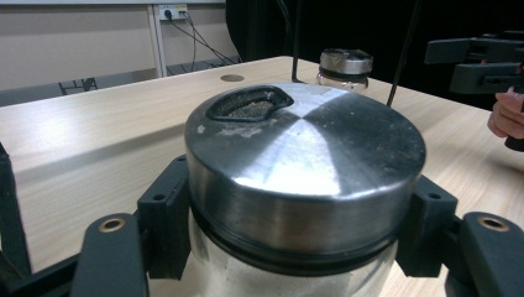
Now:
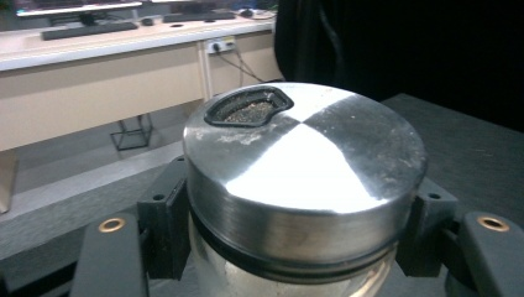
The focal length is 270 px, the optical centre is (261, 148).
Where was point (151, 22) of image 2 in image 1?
out of view
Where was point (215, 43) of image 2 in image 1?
[167, 10]
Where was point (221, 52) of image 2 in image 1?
[174, 20]
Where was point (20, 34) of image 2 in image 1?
out of view
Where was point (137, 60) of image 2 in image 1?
[82, 17]
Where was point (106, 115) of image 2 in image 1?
[45, 75]
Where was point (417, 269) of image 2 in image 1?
on the gripper
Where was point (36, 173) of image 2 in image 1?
out of view
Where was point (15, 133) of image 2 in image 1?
out of view
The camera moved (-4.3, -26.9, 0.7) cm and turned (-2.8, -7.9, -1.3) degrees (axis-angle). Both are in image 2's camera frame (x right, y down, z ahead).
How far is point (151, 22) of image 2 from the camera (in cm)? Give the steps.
In image 1: out of view, so can't triangulate
Depth by eye ~ 150.0 cm
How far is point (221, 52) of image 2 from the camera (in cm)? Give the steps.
In image 1: (174, 20)
Lens distortion: small
Without the rotation = (174, 20) rotated by (2.8, 7.9, 1.3) degrees = (215, 7)
Parallax in y = 7 - 52 = -45 px
Pixels from centre = 7 - 148 = -141 px
Depth = (focal length * move down - pixels from centre * move ahead) / parallax = (270 * (-26.9) - (-141) * 0.7) / (-45) = (-7263 - (-98.7)) / (-45) = -7164.3 / (-45) = 159.2 cm
